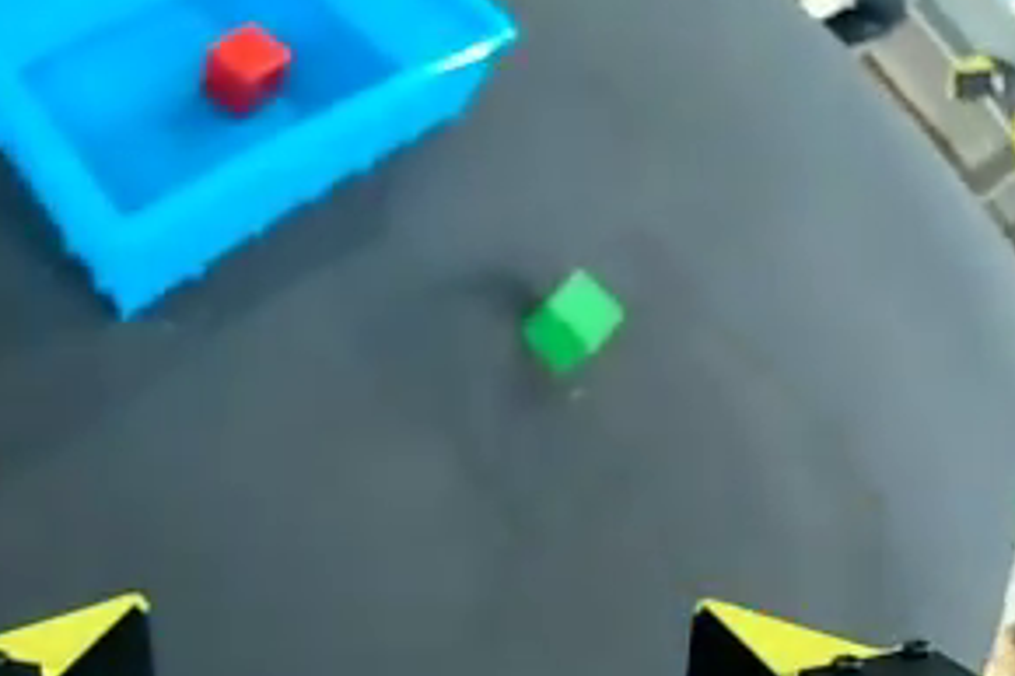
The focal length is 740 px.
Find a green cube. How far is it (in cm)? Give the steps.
Position in the image: (579, 320)
Endpoints: (539, 358), (606, 291)
Size in pixels = sqrt((606 - 539)^2 + (358 - 291)^2) = 95 px
Actual size ≈ 4.5 cm
Depth = focal length * actual size / size in pixels = 740 * 4.5 / 95 = 35.1 cm
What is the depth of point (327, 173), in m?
0.329
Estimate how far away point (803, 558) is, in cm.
35.4
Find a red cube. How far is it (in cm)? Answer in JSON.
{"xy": [243, 68], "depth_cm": 32.5}
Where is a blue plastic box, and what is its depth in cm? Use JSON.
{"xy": [82, 33], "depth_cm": 33.0}
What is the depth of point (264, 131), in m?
0.350
